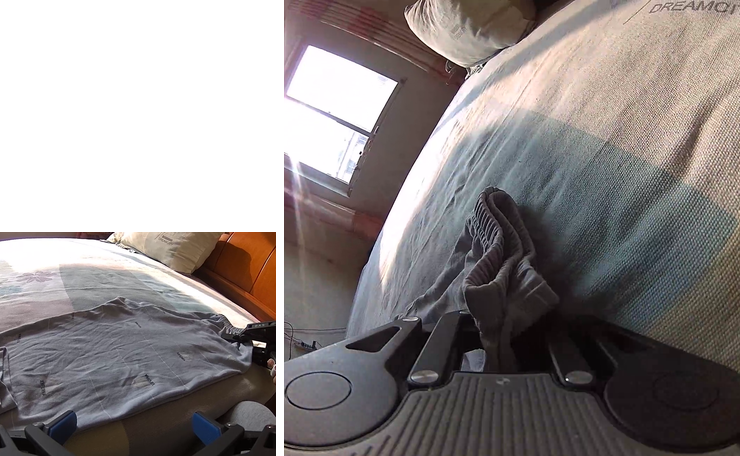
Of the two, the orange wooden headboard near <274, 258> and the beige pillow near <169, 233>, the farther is the beige pillow.
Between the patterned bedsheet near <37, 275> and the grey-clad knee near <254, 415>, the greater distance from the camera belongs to the patterned bedsheet.
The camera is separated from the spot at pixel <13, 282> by thirty-six centimetres.
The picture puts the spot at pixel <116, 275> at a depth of fifty-five centimetres.
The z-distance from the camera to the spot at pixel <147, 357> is twenty-five centimetres.
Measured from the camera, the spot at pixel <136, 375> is twenty-two centimetres away.
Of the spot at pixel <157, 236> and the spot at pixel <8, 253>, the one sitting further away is the spot at pixel <157, 236>.
